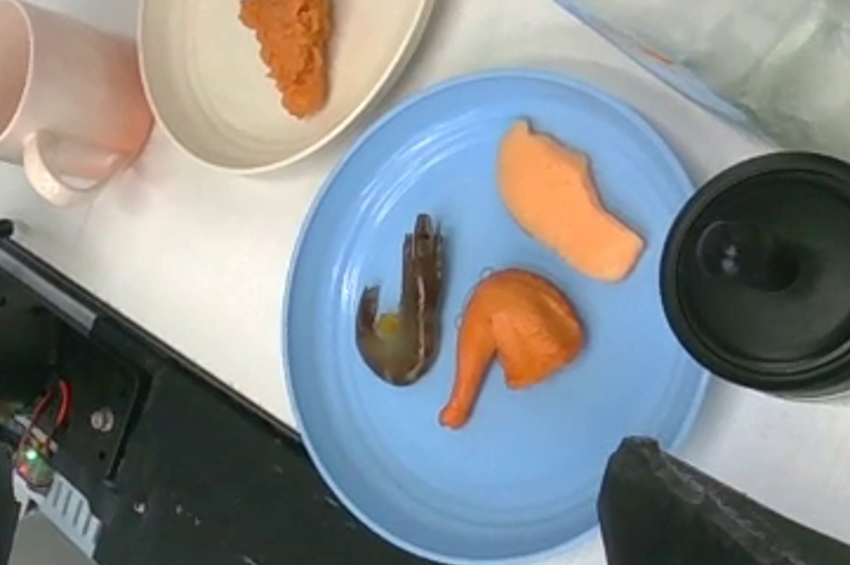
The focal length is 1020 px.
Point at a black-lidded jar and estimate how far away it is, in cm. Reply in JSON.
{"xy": [797, 250], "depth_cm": 25.1}
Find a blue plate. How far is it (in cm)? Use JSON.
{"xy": [479, 493], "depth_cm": 42.2}
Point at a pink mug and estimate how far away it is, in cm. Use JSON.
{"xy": [48, 104], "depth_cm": 53.0}
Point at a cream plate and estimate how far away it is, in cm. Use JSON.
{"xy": [215, 102], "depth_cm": 54.7}
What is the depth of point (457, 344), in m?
0.428
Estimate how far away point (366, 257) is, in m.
0.470
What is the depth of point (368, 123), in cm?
48.3
